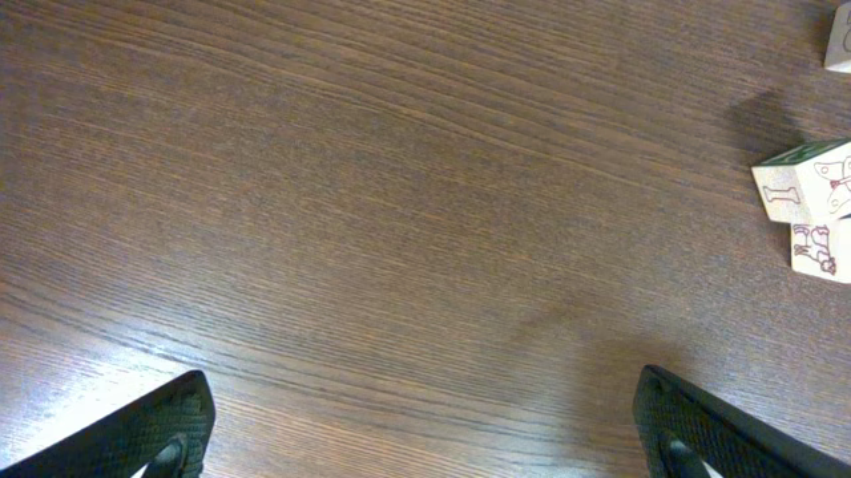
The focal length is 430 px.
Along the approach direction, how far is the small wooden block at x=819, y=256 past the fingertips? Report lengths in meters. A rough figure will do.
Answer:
Measured along the approach axis, the fingertips are short of the small wooden block at x=819, y=256 by 0.11m.
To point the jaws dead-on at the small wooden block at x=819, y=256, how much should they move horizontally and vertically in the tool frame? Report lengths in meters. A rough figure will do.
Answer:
Aligning the claw with the small wooden block at x=819, y=256 in the gripper frame takes 0.19m to the right and 0.03m down.
